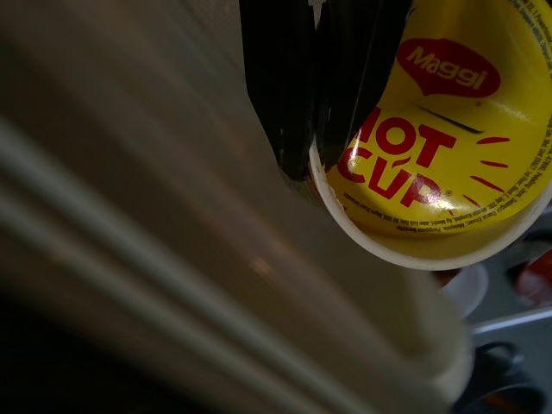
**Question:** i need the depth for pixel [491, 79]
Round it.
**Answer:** Around 10 cm

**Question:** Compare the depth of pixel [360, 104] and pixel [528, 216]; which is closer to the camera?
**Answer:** Pixel [360, 104]

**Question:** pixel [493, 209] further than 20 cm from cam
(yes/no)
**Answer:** No

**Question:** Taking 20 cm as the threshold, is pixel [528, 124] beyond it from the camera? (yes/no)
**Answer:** No

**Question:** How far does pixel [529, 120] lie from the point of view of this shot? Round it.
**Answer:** Around 10 cm

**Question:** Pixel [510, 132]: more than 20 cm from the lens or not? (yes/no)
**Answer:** No

